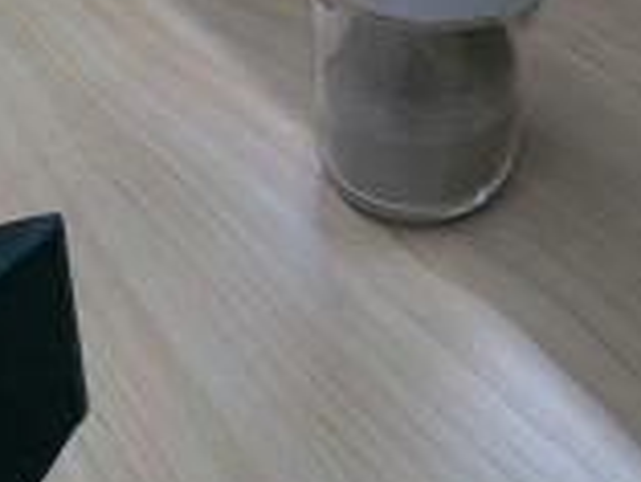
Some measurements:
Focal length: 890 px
Operator: The surface at 459,271 is how far from the camera?
[A] 0.411 meters
[B] 0.252 meters
[C] 0.669 meters
[D] 0.155 meters
Robot: B
Operator: Does the surface at 287,177 lie beyond 0.6 meters of the camera?
[A] No
[B] Yes
Robot: A
Operator: I'd like the distance from the camera to the surface at 606,296.
[A] 0.122 meters
[B] 0.247 meters
[C] 0.173 meters
Robot: B
Operator: What's the straight distance from the surface at 459,271 over to the surface at 606,296?
[A] 0.304 meters
[B] 0.042 meters
[C] 0.158 meters
[D] 0.082 meters
Robot: B
